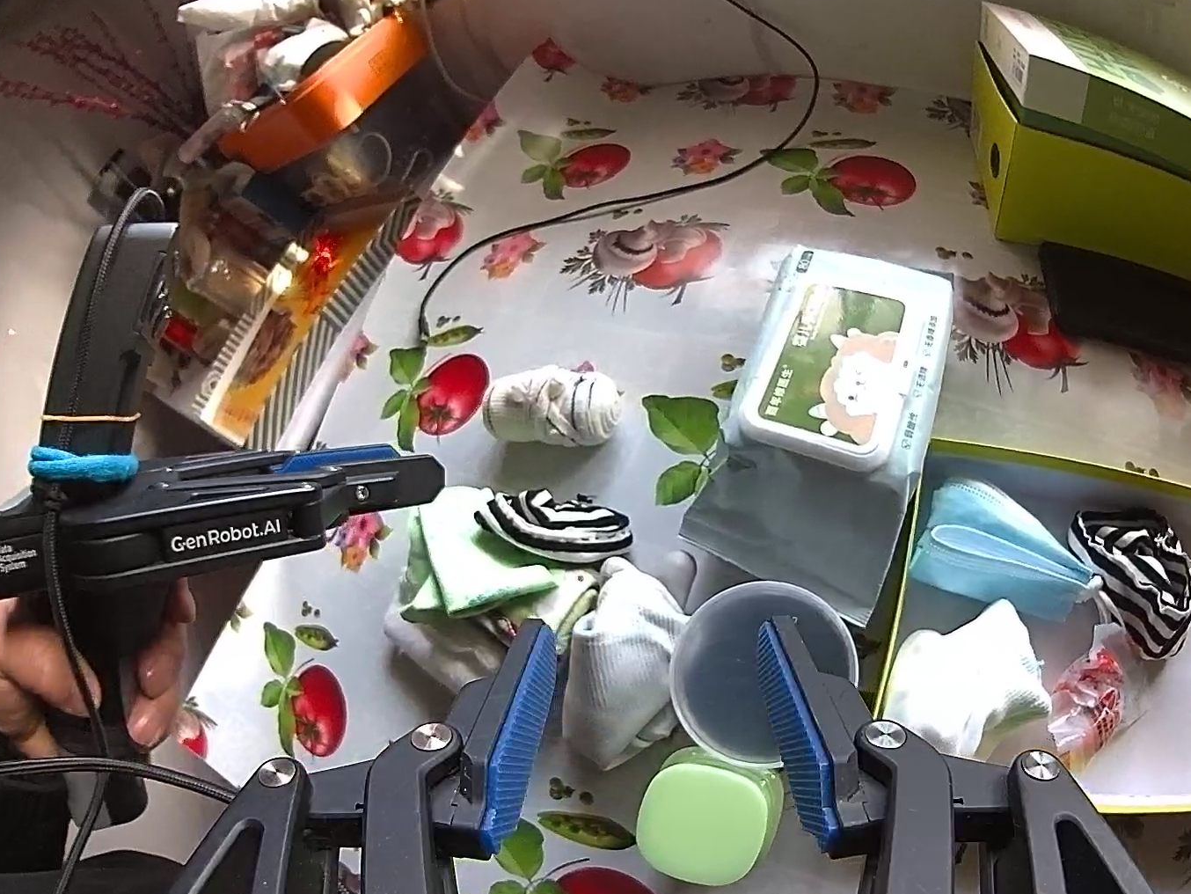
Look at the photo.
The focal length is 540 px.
Which sits in front relative to the camera, the black-and-white striped cloth seen at column 582, row 531 or the white sock seen at column 617, row 709?
Answer:
the white sock
